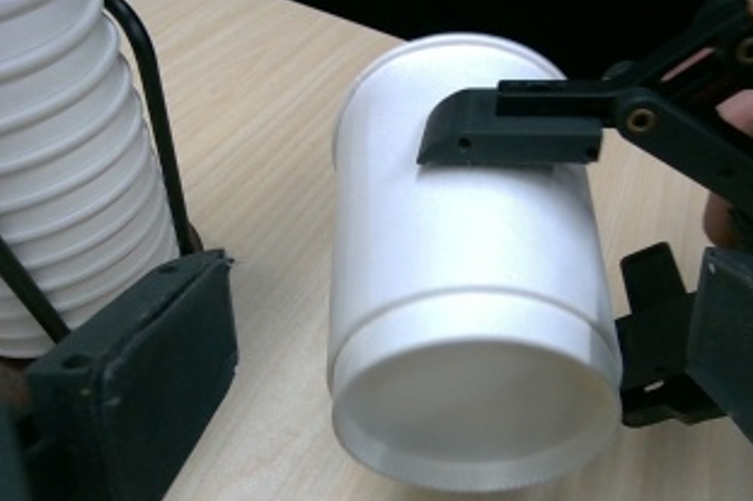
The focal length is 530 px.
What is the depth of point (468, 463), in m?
0.140
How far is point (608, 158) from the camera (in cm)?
36.4
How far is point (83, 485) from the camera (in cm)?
6.1
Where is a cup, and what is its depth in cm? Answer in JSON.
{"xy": [475, 354], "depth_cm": 11.2}
